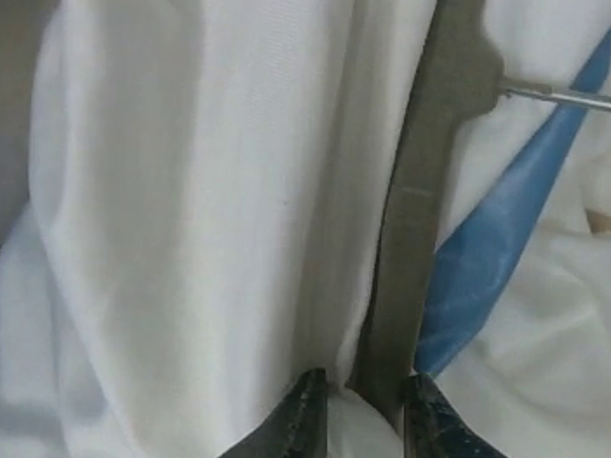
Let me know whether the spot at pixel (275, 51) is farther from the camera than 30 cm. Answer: No
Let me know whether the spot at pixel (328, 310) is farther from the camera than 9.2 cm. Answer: Yes
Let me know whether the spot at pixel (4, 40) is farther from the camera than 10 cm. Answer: Yes
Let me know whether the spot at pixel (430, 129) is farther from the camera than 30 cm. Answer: No
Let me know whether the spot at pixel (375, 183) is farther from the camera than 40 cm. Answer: No
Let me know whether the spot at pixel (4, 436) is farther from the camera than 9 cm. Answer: Yes
